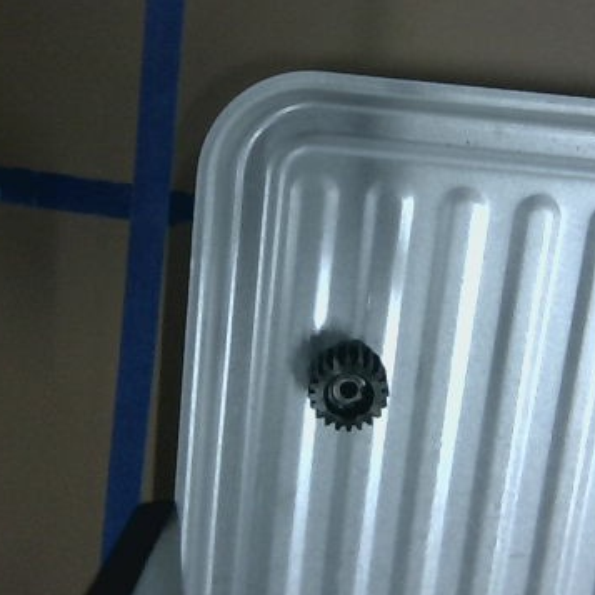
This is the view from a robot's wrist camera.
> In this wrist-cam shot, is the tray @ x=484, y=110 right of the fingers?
yes
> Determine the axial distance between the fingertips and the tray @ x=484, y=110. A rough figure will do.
Still 5 centimetres.
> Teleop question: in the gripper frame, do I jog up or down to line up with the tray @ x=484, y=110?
Shift up.
